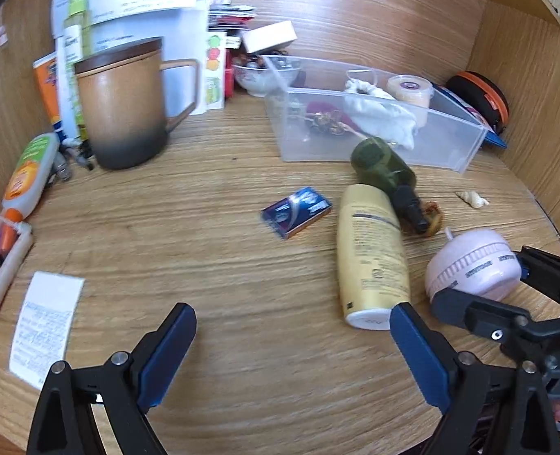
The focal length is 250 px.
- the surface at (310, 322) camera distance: 5.1 in.
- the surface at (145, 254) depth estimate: 5.8 in.
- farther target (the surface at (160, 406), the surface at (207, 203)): The surface at (207, 203).
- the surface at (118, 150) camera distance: 7.3 in.
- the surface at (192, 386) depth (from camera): 3.9 in.
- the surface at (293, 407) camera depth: 3.9 in.
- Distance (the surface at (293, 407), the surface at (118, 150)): 9.2 in.
